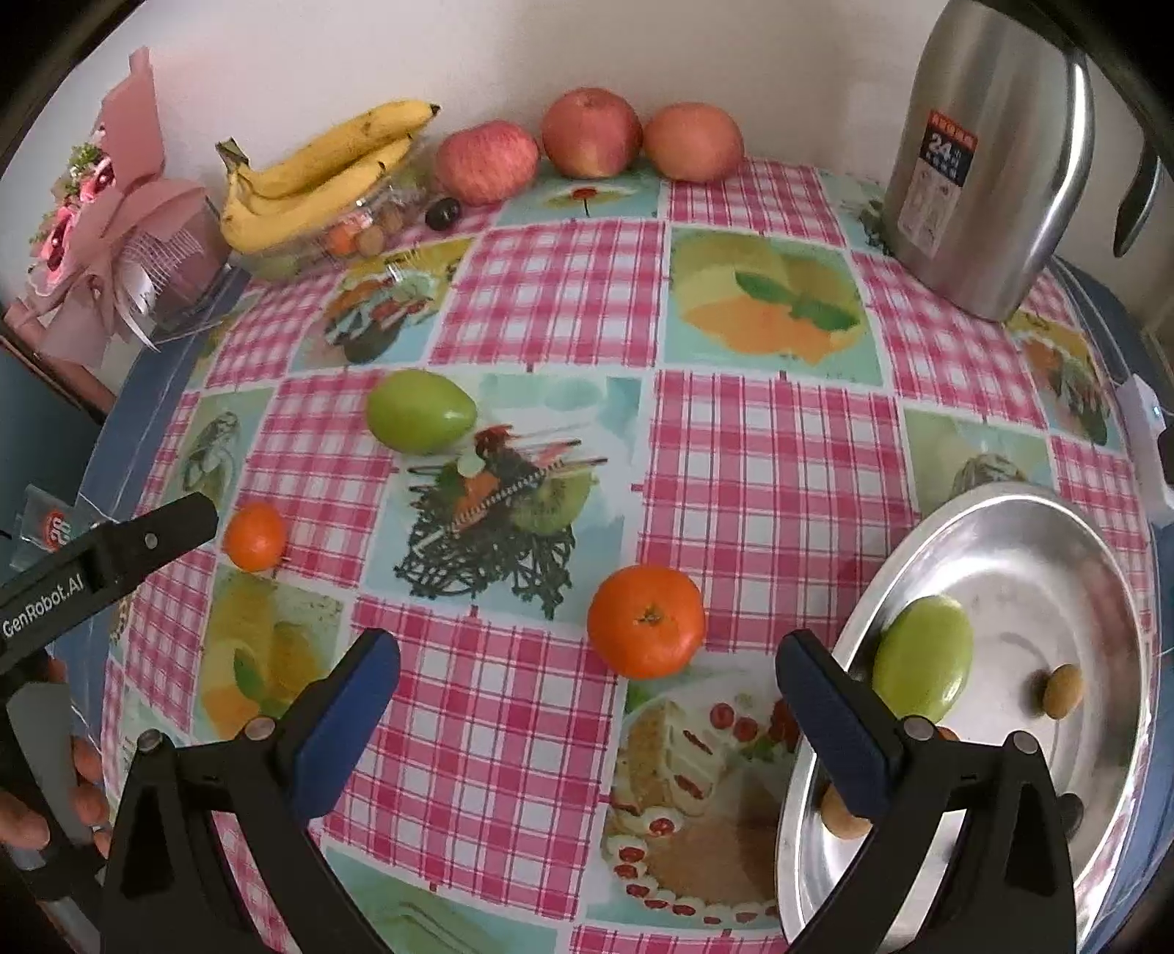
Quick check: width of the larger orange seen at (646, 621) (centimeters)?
3.7 centimeters
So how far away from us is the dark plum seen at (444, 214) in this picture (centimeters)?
26.7 centimeters
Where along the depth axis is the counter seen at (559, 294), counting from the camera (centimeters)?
22.7 centimeters
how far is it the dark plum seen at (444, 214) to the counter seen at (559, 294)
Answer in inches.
5.4 inches
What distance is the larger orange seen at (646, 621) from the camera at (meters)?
0.133 meters
